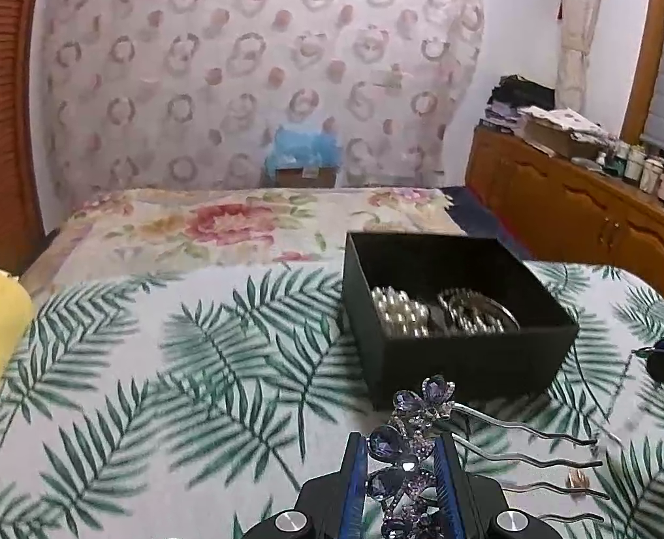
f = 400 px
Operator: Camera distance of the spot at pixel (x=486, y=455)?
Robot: ~19.3 centimetres
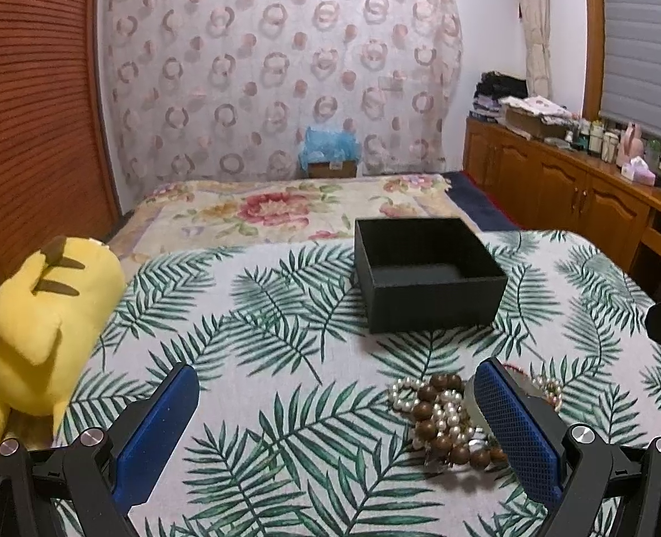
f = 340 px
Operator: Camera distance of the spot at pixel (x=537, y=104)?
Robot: ~151.8 centimetres
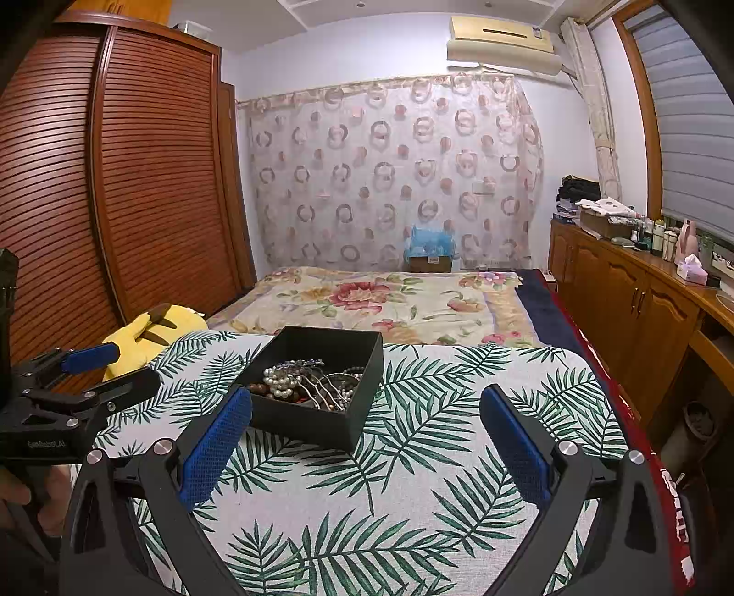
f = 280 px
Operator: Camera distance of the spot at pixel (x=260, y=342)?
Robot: ~42.6 centimetres
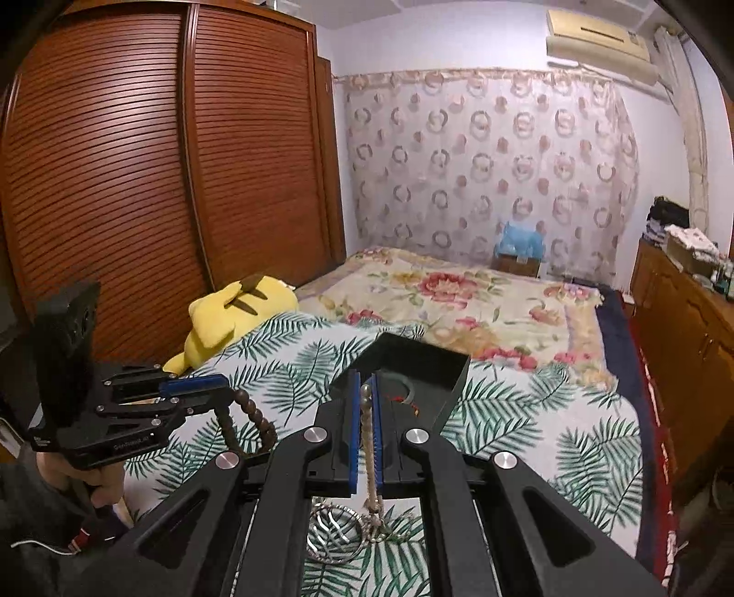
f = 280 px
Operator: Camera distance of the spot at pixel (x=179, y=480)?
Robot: ~24.5 centimetres
